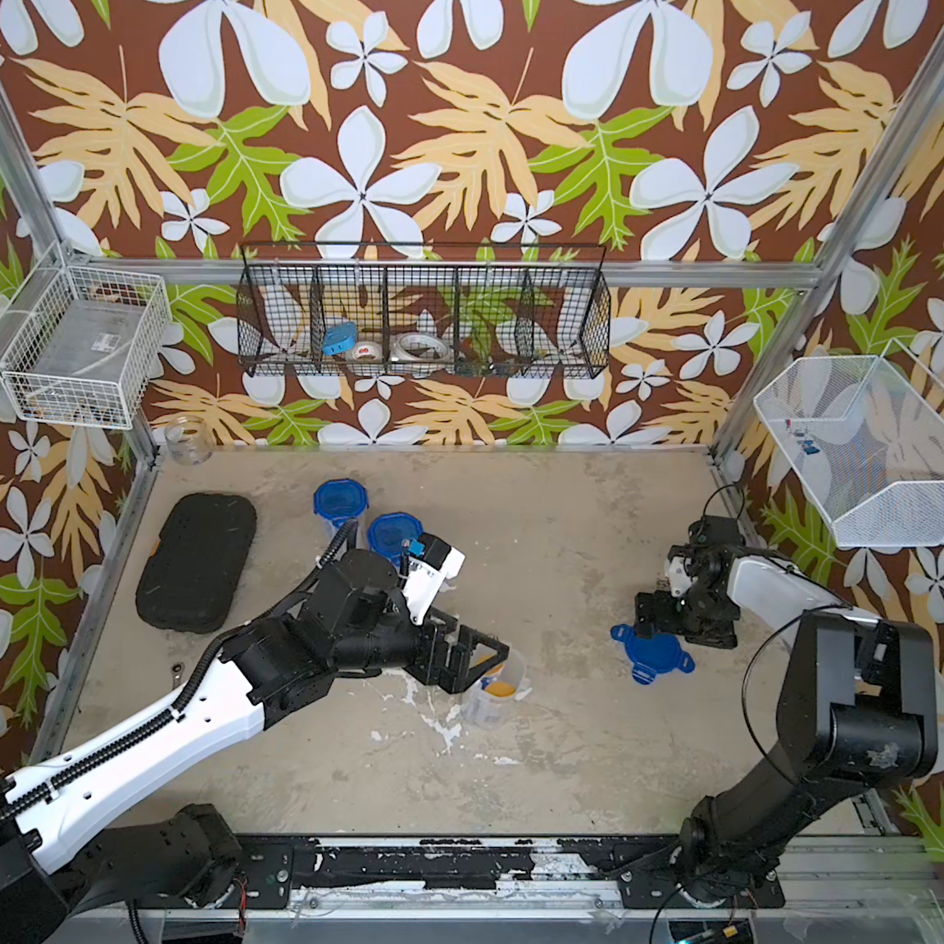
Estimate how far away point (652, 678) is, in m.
0.921
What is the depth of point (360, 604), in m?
0.539
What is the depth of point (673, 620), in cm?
85.9
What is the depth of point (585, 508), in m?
1.147
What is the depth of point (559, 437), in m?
1.258
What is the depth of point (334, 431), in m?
1.246
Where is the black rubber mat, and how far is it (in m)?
(189, 578), 0.964 m
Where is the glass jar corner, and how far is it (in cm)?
(191, 441), 124.3 cm
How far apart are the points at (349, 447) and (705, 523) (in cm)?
71.4
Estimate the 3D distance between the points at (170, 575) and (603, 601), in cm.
71.6
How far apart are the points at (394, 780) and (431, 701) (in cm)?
12.4
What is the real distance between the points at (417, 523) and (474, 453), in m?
0.367
